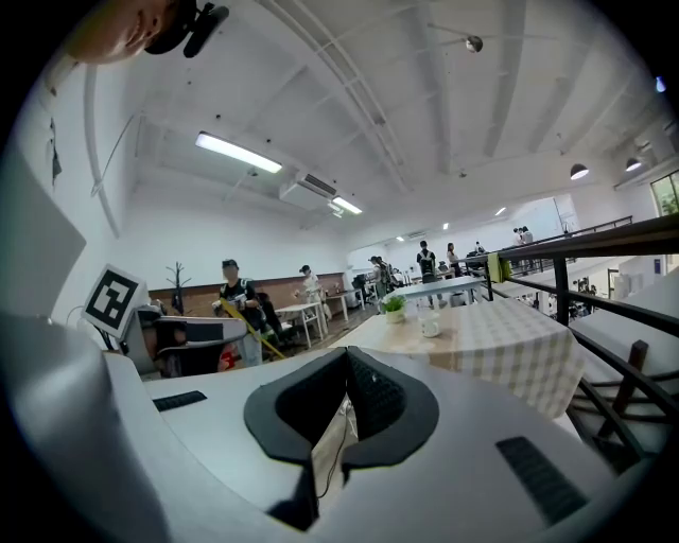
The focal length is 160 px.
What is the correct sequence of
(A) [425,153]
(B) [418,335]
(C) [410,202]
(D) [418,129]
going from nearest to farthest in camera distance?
(B) [418,335] < (D) [418,129] < (A) [425,153] < (C) [410,202]

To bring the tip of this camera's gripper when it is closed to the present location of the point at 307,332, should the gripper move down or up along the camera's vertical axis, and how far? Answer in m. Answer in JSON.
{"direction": "down", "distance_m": 1.036}

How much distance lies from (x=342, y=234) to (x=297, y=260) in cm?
233.8

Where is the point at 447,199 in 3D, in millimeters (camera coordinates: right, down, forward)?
(2813, -1980, 3769)

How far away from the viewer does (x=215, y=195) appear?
2.475m

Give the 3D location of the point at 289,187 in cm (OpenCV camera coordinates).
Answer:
(-96.8, -146.7, 251.1)

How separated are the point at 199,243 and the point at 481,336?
359.0 cm

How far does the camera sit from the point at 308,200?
9.765 feet

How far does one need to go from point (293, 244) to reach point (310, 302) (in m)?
1.583

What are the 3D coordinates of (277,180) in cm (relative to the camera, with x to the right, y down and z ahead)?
(-128.8, -173.7, 269.1)

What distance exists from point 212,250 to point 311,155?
2.489 m

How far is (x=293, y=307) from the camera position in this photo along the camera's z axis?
3.278 metres

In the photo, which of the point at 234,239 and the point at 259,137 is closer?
the point at 259,137

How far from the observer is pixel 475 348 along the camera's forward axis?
0.417m

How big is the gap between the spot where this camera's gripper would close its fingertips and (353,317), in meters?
4.499

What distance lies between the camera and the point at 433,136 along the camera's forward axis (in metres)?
2.373

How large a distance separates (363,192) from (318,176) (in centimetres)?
182.3

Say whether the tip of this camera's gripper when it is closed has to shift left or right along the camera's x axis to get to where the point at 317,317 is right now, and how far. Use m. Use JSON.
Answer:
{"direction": "left", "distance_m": 0.538}

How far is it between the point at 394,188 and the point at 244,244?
4082 millimetres

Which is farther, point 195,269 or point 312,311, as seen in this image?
point 312,311

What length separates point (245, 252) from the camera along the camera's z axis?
9.615 ft

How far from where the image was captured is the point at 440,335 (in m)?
0.598

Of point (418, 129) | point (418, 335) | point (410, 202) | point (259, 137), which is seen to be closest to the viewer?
point (418, 335)

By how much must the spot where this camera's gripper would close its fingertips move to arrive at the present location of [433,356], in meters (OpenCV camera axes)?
(0.317, 0.247, 0.377)

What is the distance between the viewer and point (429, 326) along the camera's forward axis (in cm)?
60.6

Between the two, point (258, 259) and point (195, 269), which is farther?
point (258, 259)

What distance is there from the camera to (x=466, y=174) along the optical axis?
3239 millimetres
